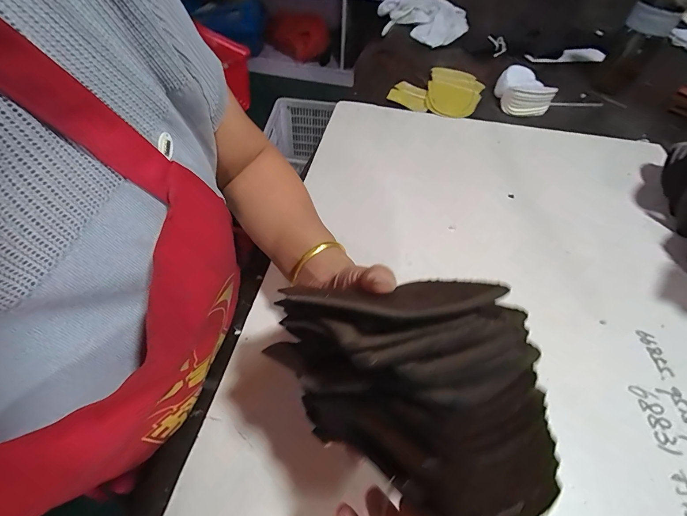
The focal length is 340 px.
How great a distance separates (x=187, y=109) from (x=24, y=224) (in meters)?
0.117

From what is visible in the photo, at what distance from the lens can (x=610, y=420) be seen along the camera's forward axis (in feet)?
1.047

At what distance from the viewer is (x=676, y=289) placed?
41.6 cm

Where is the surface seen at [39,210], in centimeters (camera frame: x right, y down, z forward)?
(-13.8, -2.2, 15.3)

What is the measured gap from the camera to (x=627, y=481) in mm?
292

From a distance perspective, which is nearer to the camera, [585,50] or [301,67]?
[585,50]

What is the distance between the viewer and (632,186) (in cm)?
53.2

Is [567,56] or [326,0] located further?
[326,0]

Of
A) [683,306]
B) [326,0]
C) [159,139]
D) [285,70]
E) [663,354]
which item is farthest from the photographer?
[285,70]

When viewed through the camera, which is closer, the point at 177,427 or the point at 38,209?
the point at 38,209

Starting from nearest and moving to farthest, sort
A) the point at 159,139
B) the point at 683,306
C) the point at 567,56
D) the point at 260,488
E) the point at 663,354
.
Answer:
the point at 159,139, the point at 260,488, the point at 663,354, the point at 683,306, the point at 567,56

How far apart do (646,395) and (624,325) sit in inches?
3.06

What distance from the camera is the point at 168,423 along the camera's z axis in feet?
0.893

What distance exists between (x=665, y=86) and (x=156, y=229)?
1.026 metres

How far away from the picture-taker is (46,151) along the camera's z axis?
15.3cm

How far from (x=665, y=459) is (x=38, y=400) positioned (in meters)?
0.476

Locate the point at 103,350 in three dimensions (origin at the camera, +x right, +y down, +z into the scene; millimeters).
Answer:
(-133, 51, 186)

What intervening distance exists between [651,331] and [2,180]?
1.829 feet

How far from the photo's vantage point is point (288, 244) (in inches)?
12.79

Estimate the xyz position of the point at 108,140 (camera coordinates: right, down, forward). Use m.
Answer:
(-0.119, -0.059, 0.170)

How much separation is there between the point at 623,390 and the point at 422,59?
737 millimetres

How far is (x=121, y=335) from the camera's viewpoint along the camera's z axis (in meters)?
0.192

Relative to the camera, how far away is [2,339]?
0.155m
